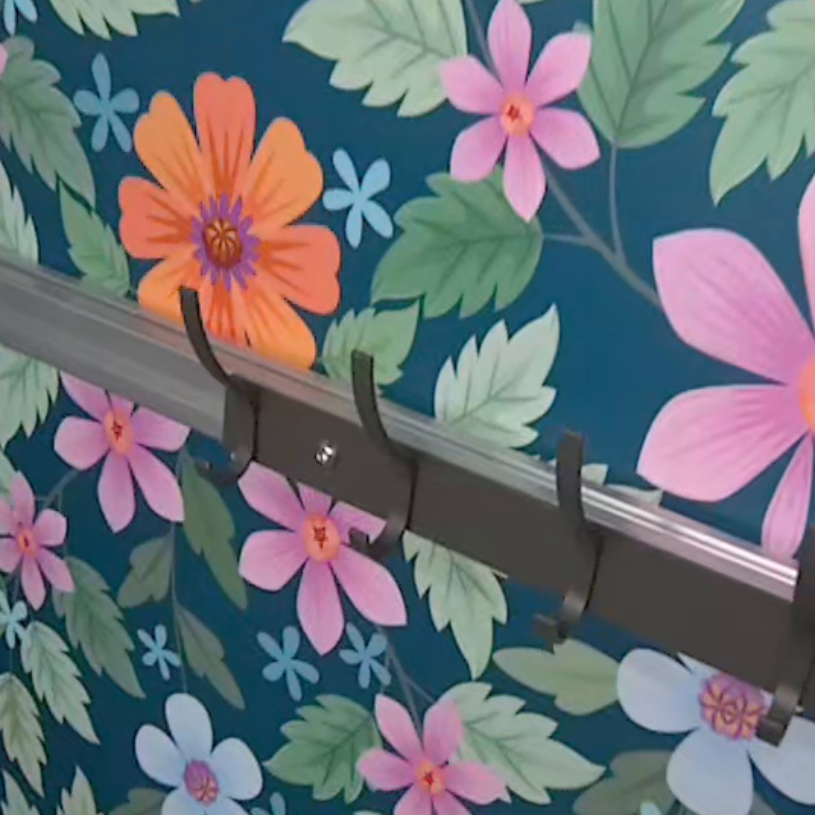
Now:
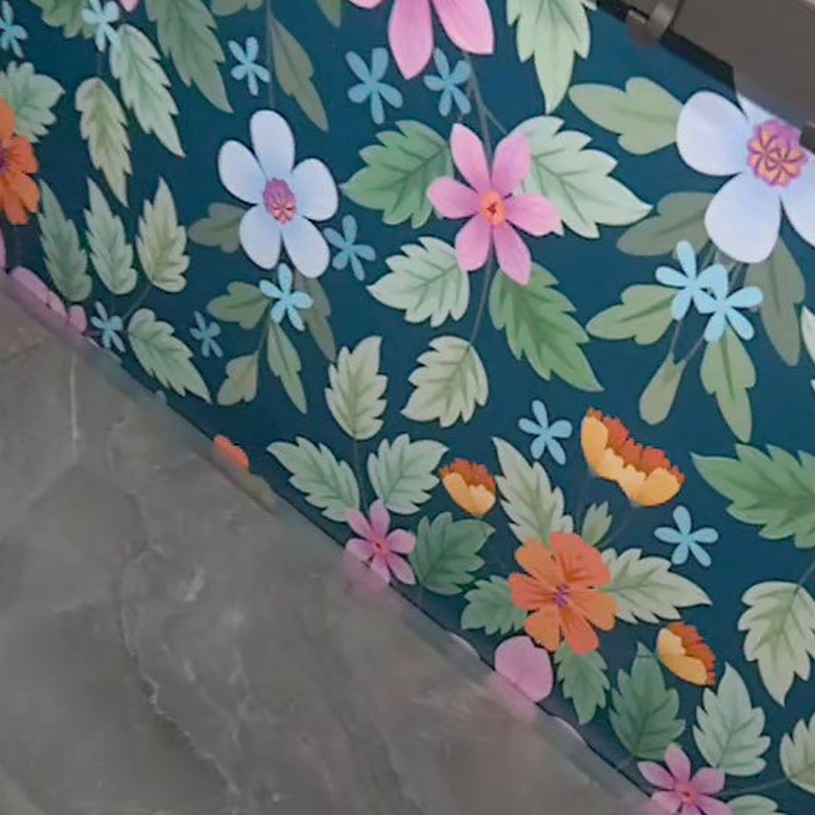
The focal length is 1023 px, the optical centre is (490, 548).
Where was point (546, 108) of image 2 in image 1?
[472, 674]
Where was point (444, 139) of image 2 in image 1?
[368, 710]
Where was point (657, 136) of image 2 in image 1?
[596, 695]
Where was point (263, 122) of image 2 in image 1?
[178, 705]
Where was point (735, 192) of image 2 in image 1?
[694, 748]
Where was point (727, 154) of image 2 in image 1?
[678, 710]
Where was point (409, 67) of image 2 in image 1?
[322, 643]
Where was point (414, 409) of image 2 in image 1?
out of view
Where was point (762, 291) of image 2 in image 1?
out of view
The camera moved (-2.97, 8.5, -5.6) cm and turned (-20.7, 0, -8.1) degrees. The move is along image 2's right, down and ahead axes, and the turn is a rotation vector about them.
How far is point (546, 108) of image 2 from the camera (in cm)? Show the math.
Same point in image 1: (472, 674)
Lens distortion: small, but non-square pixels can throw off triangulation
Depth ≈ 47.9 cm
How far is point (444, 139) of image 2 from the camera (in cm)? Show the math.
Same point in image 1: (368, 710)
Lens distortion: small, but non-square pixels can throw off triangulation
Depth ≈ 51.7 cm
